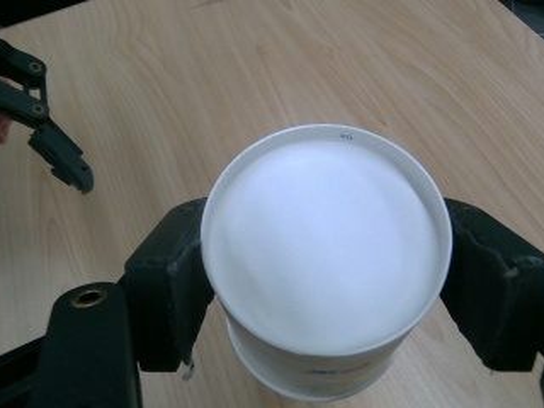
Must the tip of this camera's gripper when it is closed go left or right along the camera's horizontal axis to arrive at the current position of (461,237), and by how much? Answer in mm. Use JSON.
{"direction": "right", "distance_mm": 26}

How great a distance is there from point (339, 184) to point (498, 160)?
0.858 ft

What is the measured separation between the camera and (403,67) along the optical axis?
1.114 ft

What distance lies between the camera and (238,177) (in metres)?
0.090

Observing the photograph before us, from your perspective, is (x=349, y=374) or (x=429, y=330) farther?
(x=429, y=330)

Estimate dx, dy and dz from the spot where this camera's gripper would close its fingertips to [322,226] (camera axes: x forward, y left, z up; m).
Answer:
(-0.029, 0.004, 0.001)

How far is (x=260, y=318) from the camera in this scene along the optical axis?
0.074 m

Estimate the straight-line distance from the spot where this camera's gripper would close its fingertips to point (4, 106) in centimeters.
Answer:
17.7

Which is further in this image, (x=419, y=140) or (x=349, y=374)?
(x=419, y=140)

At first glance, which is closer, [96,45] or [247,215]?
[247,215]

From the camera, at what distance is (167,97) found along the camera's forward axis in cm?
35.0

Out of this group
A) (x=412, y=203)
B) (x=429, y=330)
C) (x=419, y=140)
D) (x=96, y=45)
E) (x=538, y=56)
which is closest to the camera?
(x=412, y=203)

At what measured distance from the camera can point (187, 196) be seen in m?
0.300

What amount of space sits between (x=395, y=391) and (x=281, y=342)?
7.56 inches

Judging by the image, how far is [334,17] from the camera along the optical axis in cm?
37.8

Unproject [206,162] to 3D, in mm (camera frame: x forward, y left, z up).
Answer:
(313, 54, 35)

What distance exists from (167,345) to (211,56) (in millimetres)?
345

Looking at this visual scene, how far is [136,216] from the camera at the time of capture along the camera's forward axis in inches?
11.68

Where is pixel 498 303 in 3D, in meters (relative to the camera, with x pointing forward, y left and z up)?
(0.067, -0.043, -0.019)

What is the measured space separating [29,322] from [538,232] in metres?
0.370

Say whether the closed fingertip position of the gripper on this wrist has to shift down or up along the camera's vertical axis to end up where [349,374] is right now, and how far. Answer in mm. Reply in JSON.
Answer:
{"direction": "down", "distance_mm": 31}

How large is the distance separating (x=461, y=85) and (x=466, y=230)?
29.9 cm

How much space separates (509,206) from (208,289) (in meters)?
0.267

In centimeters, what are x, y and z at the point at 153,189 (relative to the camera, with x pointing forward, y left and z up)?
(30.6, 9.6, 1.2)

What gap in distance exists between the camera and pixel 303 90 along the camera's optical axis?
0.338 metres

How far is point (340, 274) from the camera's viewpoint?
77mm

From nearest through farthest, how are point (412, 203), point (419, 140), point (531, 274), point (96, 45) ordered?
point (531, 274) → point (412, 203) → point (419, 140) → point (96, 45)
